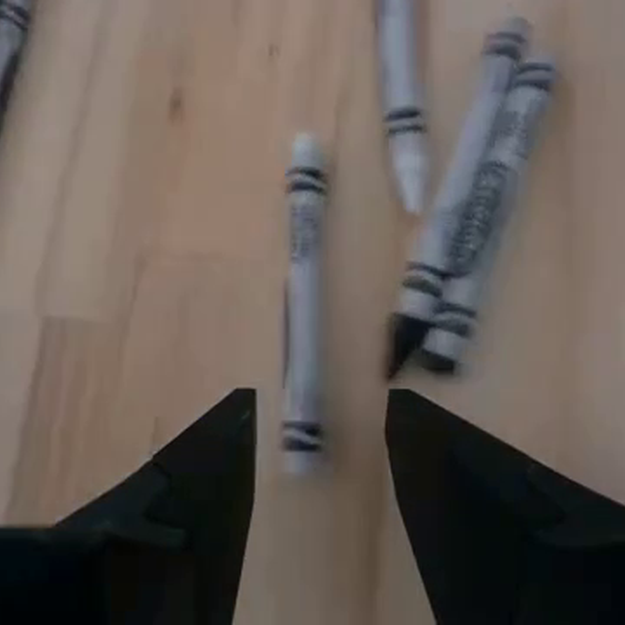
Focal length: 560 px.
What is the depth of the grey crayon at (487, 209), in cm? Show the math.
Real size ≈ 7.7 cm
Opposite edges: (436, 370), (536, 57)
Apparent size = √((536 − 436)² + (370 − 57)²) = 329 px
Depth = focal length × real size / apparent size = 560 × 7.7 / 329 = 13.1 cm
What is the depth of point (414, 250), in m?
0.13
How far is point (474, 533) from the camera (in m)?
0.07
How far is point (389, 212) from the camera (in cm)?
13.5
